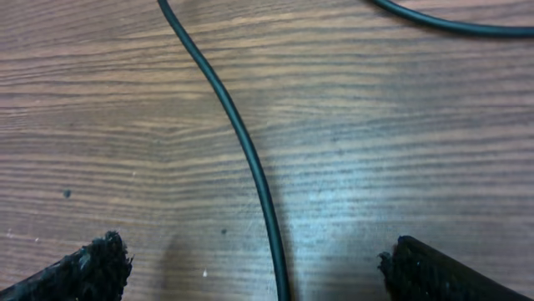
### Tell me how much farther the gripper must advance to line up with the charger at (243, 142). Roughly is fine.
0.03 metres.

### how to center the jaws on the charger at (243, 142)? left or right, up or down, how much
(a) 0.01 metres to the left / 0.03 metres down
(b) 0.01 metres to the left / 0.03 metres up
(b) 0.01 metres to the left / 0.03 metres up

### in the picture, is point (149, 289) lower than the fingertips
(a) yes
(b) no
(a) yes

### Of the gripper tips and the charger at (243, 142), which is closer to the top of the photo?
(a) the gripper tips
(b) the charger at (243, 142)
(b) the charger at (243, 142)

